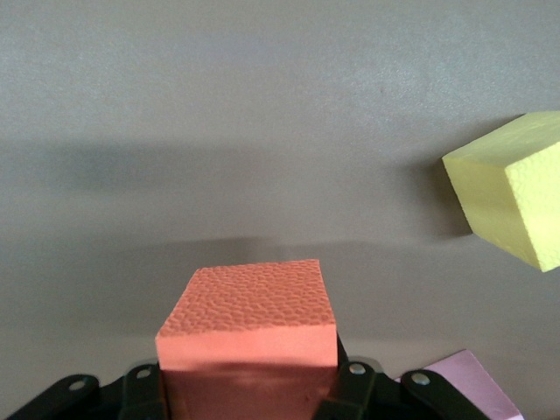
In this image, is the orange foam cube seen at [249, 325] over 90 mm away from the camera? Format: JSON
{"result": true}

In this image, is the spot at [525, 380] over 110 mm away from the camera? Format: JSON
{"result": true}

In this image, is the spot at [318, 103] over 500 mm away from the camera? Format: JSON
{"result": false}

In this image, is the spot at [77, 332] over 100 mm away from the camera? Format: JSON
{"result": true}

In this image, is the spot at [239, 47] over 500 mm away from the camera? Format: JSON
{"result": false}

